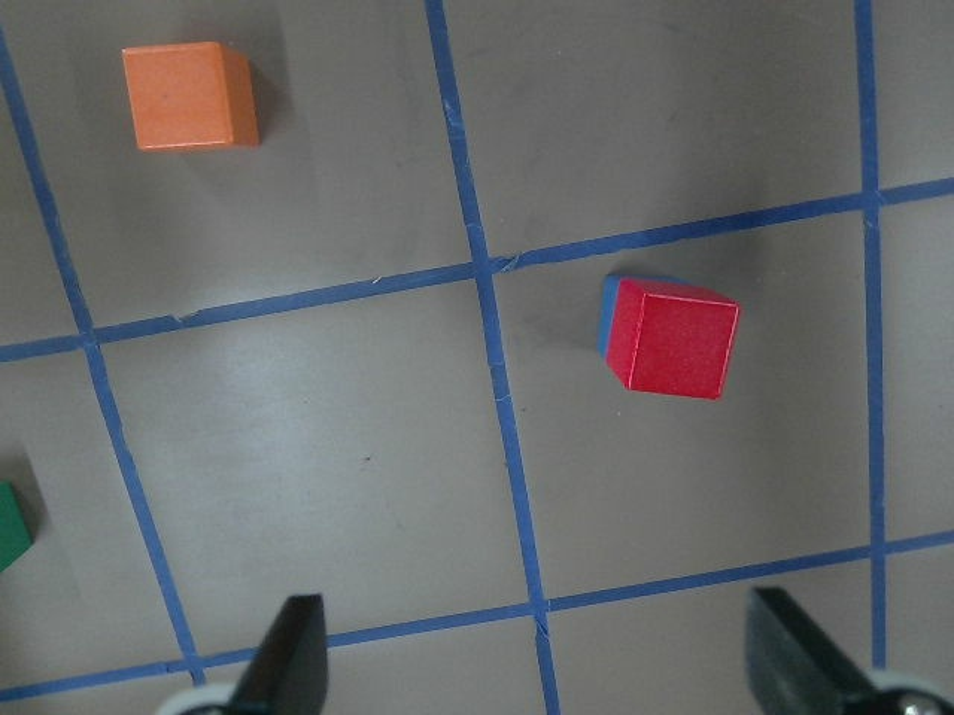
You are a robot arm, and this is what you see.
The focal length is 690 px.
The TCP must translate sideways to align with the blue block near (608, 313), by six centimetres to the right.
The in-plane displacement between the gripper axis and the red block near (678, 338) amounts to eight centimetres to the right and five centimetres up.
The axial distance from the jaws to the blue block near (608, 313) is twenty-five centimetres.
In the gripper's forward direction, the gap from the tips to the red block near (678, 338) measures eighteen centimetres.
